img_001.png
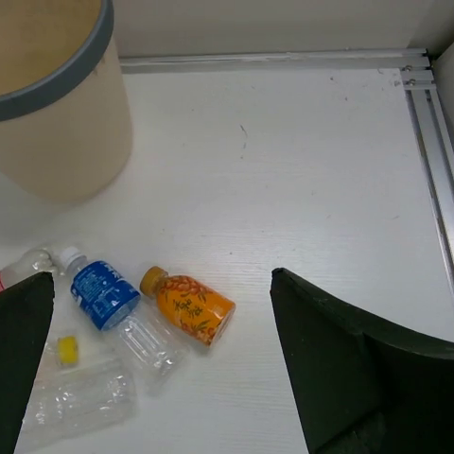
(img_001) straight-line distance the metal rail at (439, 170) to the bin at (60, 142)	0.534 meters
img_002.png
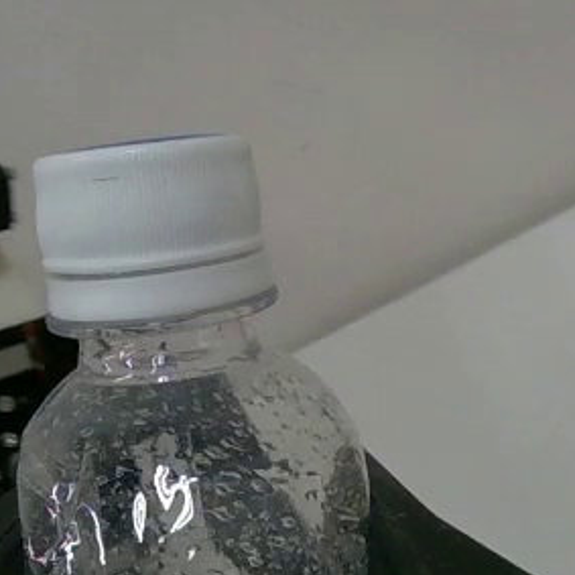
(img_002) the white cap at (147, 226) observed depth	0.098 meters
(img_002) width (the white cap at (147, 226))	0.030 meters
